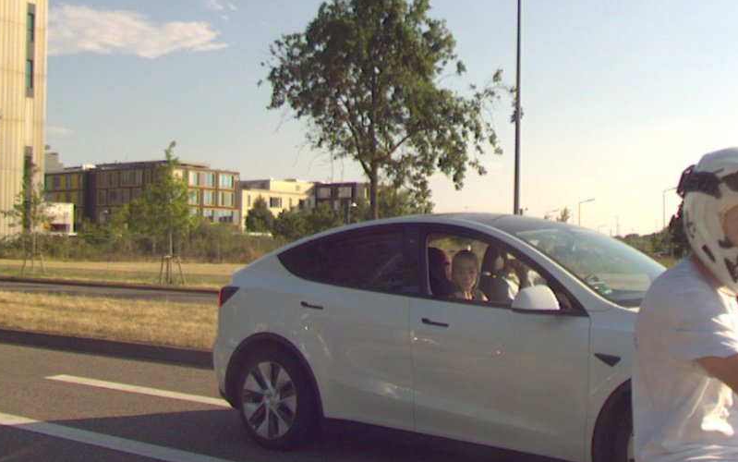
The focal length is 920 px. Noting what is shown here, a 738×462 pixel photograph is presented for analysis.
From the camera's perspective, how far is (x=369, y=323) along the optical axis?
19.2 ft

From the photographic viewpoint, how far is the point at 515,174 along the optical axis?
2582 centimetres

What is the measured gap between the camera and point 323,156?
30995 mm

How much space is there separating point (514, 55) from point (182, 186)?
15.3 meters

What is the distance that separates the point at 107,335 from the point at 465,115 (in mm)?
17688

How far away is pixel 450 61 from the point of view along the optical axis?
95.8 ft

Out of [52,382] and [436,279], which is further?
[52,382]

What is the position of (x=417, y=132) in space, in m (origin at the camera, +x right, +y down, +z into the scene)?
(1.52, -2.95, 28.38)

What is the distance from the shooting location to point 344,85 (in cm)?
3072

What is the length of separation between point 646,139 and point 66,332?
11884 mm

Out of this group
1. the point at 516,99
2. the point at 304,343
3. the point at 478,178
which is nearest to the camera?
the point at 304,343

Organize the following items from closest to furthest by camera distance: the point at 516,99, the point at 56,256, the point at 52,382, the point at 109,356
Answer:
1. the point at 52,382
2. the point at 109,356
3. the point at 516,99
4. the point at 56,256

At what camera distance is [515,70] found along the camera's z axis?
25937 millimetres

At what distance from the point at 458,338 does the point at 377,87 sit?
23.3 metres

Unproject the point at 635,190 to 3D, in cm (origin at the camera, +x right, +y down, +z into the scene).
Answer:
(68, -10, 229)

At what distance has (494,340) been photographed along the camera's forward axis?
5228 millimetres

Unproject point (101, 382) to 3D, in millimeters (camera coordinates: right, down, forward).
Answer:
(-2748, 1518, 9632)

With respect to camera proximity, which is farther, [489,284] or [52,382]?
[52,382]

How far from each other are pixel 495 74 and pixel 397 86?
4.25m

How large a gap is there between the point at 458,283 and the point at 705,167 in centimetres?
391

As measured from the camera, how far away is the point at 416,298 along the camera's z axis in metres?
5.68

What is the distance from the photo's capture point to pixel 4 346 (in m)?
12.8

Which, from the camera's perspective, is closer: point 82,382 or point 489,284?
point 489,284
